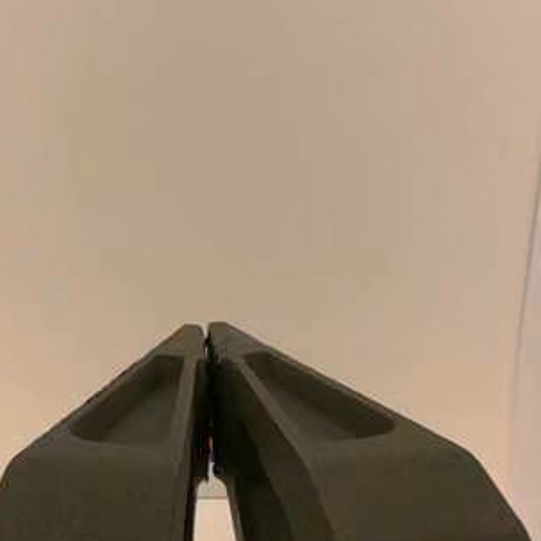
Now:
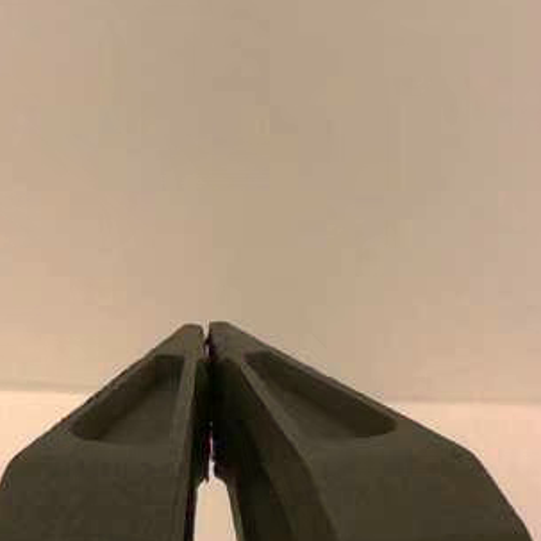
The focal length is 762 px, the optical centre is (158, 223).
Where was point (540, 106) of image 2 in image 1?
[458, 219]
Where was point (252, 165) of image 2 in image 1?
[193, 281]
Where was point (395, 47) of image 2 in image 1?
[321, 168]
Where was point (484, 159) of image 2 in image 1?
[412, 270]
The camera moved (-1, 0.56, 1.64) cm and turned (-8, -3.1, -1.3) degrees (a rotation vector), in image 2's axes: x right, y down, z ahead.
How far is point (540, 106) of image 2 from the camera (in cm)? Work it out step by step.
Match in image 1: (458, 219)
Lens distortion: small
Corrected for the turn = (458, 219) rotated by (8, 3.1, 1.3) degrees = (511, 118)
Parallax in x = 511 - 540 = -29 px
Pixels from centre = 511 - 158 = 353 px
Depth = (focal length · move right - pixels from centre · move ahead) / parallax = (762 · (-1) - 353 · 1.64) / (-29) = (-762 - 578.92) / (-29) = -1340.92 / (-29) = 46.2 cm
